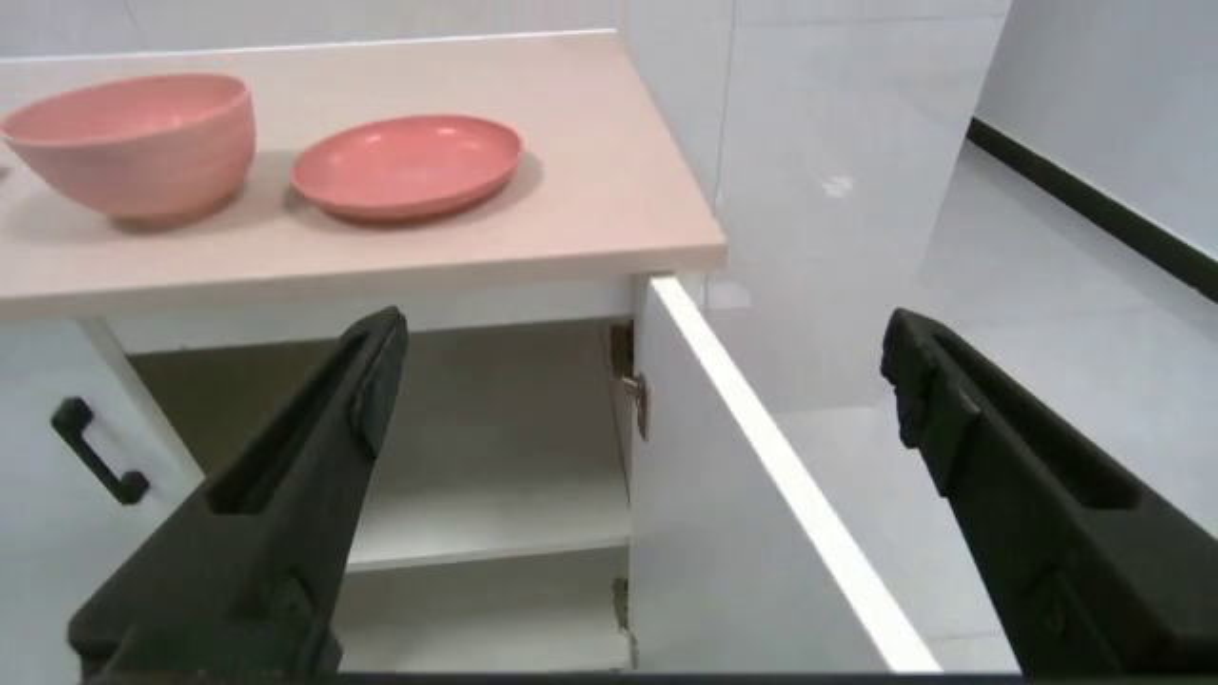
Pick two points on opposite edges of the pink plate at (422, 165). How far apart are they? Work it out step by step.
Real size ≈ 16.2 cm
Edges: (295, 186), (522, 149)
Size in the image = √((522 − 295)² + (186 − 149)²) = 230 px
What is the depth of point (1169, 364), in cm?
128.7
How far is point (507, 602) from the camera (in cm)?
85.4
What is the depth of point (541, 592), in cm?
85.9
